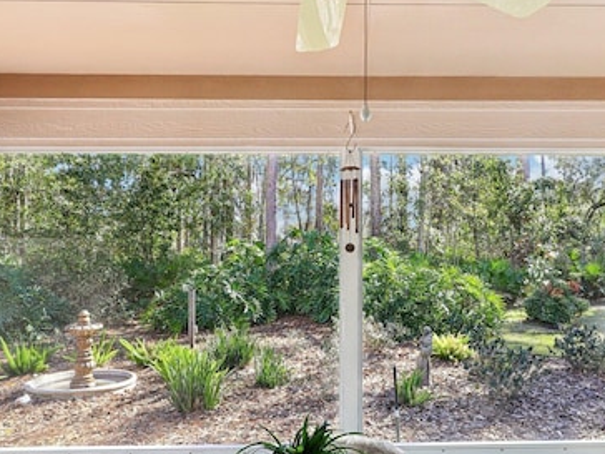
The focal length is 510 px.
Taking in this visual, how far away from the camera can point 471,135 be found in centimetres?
271

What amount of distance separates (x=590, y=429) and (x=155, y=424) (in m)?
2.43

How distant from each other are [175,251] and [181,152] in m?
0.55

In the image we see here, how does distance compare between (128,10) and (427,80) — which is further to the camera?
(427,80)

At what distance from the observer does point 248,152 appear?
287 cm

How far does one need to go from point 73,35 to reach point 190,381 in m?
1.80

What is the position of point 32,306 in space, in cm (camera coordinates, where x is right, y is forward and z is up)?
(-147, 300, -45)

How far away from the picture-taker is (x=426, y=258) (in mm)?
2838

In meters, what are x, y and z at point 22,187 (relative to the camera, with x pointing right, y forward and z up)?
(-1.51, 3.01, 0.21)

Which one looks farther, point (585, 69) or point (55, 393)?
point (55, 393)

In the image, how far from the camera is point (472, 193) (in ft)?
9.24

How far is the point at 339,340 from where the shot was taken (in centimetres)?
281

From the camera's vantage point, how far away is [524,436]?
266cm

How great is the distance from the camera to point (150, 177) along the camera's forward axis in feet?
9.74

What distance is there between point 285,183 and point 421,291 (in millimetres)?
983

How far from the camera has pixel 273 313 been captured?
2.93 m

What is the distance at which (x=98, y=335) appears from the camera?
9.78 feet

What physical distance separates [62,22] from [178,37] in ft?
1.47

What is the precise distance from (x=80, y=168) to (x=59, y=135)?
20 cm

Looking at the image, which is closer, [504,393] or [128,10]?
[128,10]

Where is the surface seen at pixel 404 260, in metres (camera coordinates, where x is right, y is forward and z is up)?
(0.59, 2.84, -0.19)
